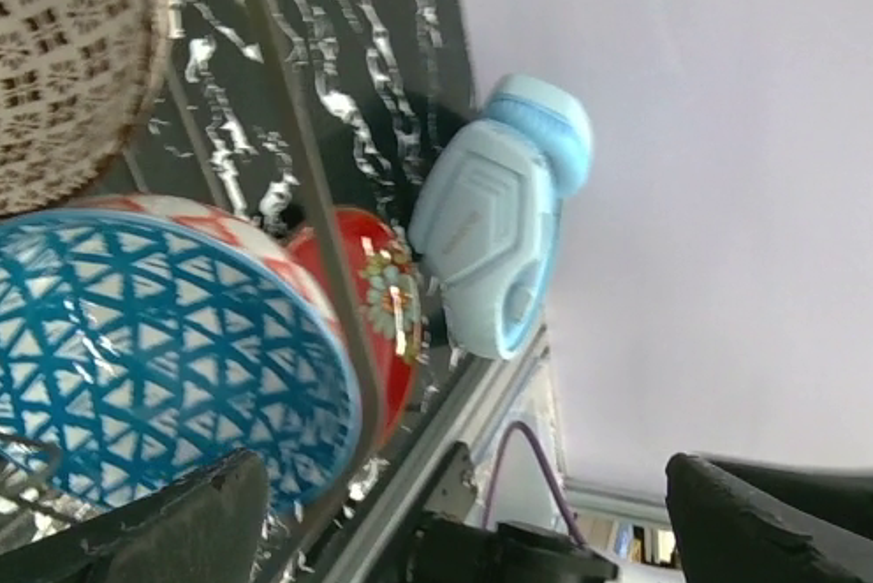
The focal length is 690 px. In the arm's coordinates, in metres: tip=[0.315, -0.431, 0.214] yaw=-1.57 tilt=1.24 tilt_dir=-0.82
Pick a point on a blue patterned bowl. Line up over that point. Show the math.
Blue patterned bowl: pixel (155, 353)
Going straight down, the gripper lands at: (22, 394)
Offset right in the image ≈ 0.038 m
Offset up in the image ≈ 0.010 m
Image right, in the arm's axes = (cos(yaw), sin(yaw)) = (cos(-1.57), sin(-1.57)) = (0.001, -1.000)
Image up, in the arm's axes = (-sin(yaw), cos(yaw)) = (1.000, 0.001)
Move = offset right × image right + offset up × image up = 0.038 × (0.001, -1.000) + 0.010 × (1.000, 0.001) = (0.010, -0.038) m
New position = tip + move = (0.315, -0.431) + (0.010, -0.038) = (0.325, -0.469) m
Length of the move = √(0.010² + (-0.038)²) = 0.039 m
Lined up before moving (within 0.02 m)? 0.039 ≥ 0.02, so no
